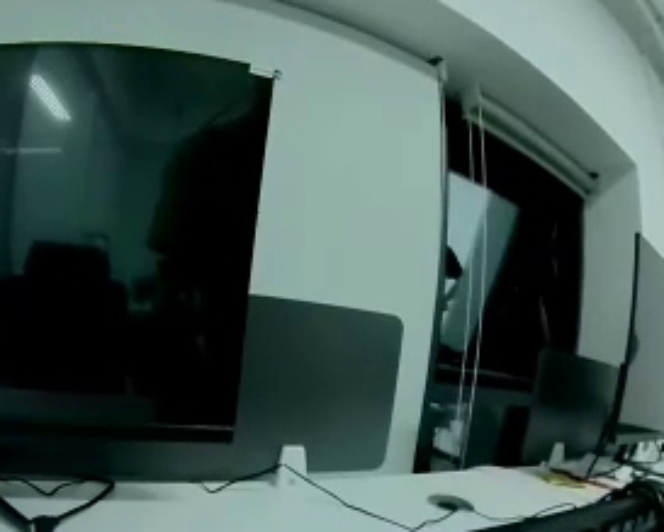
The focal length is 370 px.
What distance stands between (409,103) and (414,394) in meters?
0.702

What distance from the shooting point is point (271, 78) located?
368mm

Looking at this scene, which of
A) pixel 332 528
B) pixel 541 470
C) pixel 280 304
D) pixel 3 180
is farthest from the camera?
pixel 541 470

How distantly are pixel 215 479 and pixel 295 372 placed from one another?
0.592ft

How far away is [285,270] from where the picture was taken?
707 millimetres

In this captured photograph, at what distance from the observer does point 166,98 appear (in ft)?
1.062

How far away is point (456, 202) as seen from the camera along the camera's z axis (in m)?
1.134

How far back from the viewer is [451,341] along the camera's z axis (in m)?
1.048

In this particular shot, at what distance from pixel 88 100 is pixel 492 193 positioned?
1.212m

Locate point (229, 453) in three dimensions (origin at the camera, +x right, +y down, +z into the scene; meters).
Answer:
(-0.128, 0.234, 0.412)

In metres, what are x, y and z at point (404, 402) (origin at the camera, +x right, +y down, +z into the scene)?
(0.173, 0.297, 0.798)

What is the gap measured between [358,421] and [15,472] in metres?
0.474

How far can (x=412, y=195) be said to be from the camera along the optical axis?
2.945 feet

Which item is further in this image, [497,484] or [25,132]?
[497,484]

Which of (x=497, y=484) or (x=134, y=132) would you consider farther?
(x=497, y=484)

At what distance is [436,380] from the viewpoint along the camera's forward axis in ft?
3.254

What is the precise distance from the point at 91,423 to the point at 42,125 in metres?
0.273

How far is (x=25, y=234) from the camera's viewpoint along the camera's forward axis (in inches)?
10.22

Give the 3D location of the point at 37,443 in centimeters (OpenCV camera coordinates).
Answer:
(-34.9, 18.6, 31.4)

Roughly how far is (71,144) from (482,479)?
730 mm

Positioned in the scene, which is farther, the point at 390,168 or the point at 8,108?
the point at 390,168

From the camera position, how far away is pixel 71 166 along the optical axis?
0.927 ft

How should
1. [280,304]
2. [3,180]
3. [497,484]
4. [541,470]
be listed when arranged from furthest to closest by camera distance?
[541,470], [497,484], [280,304], [3,180]
